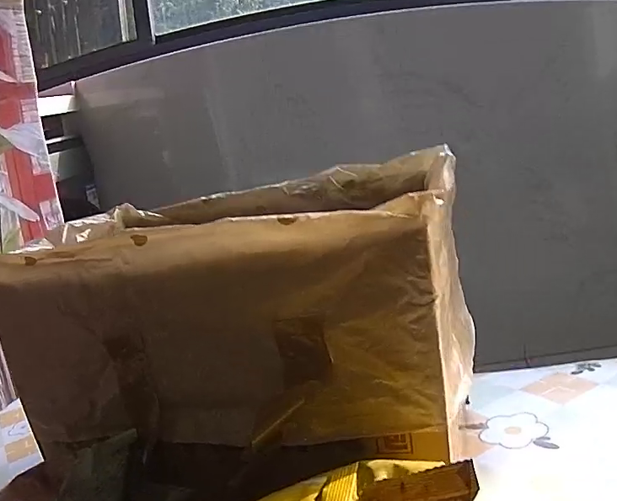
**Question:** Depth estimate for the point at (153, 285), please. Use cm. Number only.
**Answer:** 33.5

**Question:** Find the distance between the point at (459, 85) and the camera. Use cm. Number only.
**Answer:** 151.0

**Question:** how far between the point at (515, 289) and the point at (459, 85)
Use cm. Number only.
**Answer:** 56.4

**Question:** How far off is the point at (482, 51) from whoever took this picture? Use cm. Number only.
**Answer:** 148.4

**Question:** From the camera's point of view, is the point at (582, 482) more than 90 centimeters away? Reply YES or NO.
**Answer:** NO.

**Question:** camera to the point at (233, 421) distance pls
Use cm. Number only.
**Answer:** 34.6

